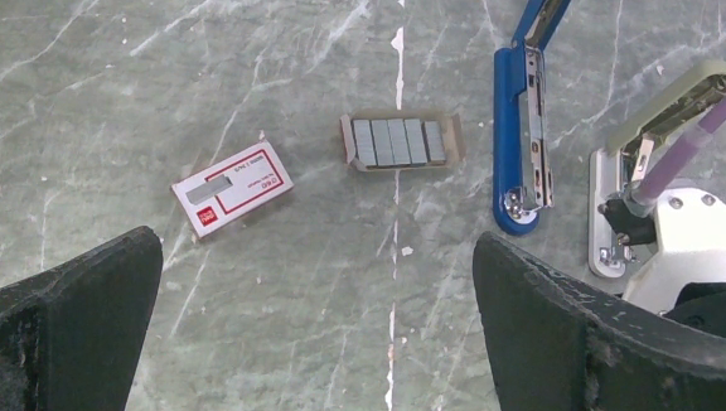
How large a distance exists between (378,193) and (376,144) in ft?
0.116

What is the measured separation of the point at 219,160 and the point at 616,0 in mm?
406

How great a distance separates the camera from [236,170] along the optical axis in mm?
344

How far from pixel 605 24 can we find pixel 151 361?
1.545 feet

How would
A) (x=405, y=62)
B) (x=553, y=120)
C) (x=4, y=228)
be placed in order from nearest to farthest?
(x=4, y=228) < (x=405, y=62) < (x=553, y=120)

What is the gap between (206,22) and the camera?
14.74 inches

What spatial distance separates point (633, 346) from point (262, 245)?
0.296 metres

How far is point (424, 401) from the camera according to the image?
368 millimetres

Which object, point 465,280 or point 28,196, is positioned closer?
point 28,196

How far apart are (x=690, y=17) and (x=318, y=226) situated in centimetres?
44.3

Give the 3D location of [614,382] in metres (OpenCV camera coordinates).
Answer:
(0.034, 0.024, 0.077)

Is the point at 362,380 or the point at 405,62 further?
the point at 405,62

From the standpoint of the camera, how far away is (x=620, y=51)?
50.1cm

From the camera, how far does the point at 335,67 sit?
40.0 cm

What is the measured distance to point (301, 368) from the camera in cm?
34.7

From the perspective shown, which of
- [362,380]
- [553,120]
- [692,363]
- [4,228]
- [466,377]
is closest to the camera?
[692,363]

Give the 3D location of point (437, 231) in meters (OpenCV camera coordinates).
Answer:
(0.054, 0.018, 0.399)

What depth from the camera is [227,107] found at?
14.42 inches

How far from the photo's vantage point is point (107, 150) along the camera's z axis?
335mm

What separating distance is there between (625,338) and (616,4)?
0.522 meters

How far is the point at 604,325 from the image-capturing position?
8.6 cm

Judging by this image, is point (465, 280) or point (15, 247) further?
point (465, 280)

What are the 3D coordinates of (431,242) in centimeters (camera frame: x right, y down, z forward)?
(4.9, 2.6, 39.6)
